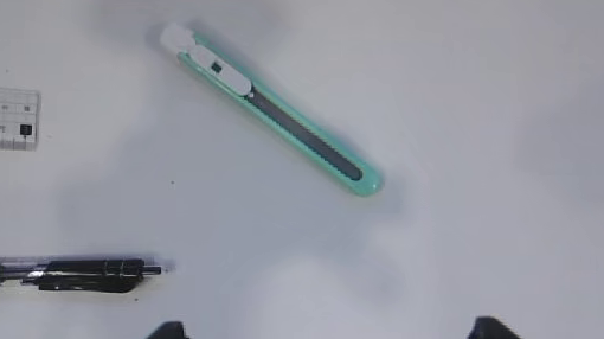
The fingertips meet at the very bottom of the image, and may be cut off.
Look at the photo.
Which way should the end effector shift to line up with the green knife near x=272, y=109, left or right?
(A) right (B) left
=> B
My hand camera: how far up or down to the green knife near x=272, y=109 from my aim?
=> 0.1 inches up
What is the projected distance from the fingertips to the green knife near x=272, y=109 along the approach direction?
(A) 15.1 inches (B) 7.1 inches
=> B
